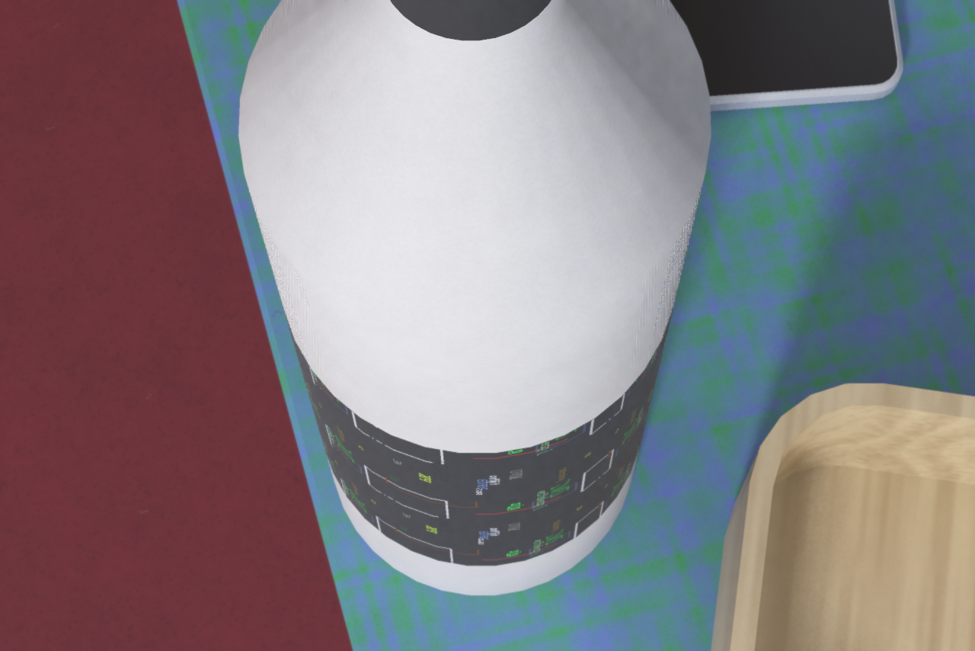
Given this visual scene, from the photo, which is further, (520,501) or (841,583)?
(841,583)

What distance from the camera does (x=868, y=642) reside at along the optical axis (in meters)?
0.60

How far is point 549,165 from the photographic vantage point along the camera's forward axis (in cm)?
36.0

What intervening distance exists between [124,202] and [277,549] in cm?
29.0

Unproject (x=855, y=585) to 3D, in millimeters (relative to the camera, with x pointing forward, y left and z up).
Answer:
(603, -103, -73)

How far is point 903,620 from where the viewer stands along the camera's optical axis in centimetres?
59.9

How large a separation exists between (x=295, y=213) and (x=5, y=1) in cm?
132.6

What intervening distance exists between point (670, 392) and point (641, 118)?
259 millimetres

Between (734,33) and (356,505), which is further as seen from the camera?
(734,33)

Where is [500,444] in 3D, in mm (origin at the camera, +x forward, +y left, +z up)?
(453, -3, -25)

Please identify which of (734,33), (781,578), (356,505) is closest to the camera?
(356,505)

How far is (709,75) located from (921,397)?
0.14 metres

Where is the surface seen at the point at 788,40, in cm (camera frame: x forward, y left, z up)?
(65.0, -9.1, 8.6)

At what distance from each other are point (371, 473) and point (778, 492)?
15.3 cm

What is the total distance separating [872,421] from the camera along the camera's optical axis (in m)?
0.57

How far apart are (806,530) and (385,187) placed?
278mm

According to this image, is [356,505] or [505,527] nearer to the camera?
[505,527]

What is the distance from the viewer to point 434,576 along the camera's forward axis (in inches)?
23.26

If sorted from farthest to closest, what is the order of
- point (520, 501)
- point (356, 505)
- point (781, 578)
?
point (781, 578) > point (356, 505) > point (520, 501)

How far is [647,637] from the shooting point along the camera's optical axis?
60.1 cm

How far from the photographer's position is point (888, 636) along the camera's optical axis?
1.962 ft

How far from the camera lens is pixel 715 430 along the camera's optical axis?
62.0cm

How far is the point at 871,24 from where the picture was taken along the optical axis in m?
0.65
